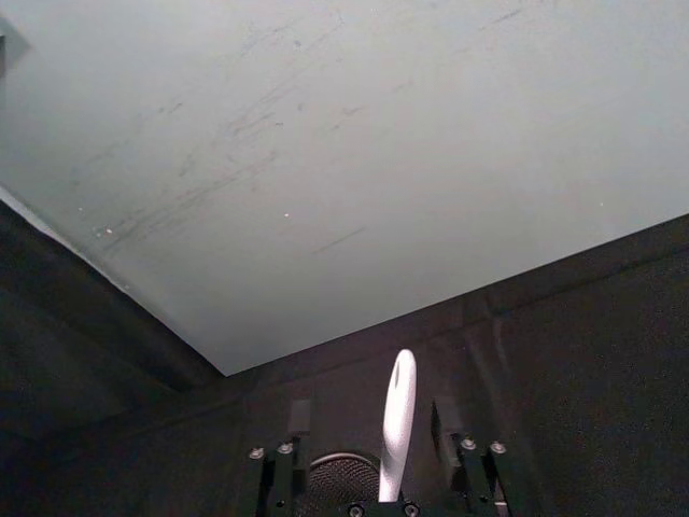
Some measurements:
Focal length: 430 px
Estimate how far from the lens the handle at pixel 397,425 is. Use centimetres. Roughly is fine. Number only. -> 16
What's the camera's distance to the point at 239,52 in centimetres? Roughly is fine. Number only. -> 58
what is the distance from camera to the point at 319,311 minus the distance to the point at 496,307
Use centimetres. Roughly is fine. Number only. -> 49
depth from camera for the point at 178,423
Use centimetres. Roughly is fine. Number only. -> 52
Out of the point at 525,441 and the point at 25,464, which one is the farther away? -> point at 25,464
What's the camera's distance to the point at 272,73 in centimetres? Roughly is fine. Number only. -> 59
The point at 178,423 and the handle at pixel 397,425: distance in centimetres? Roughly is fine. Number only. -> 45
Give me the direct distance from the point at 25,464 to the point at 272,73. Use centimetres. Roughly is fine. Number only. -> 74
